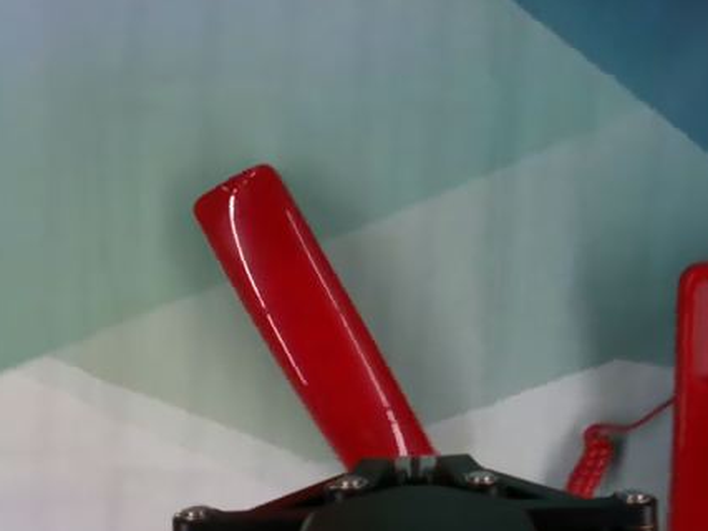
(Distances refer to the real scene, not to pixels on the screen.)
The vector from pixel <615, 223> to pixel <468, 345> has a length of 10.8 cm.
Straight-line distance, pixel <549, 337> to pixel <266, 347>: 15.8 cm.
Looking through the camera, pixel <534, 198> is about 41.1 cm away.
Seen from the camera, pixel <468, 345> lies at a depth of 41.5 cm.
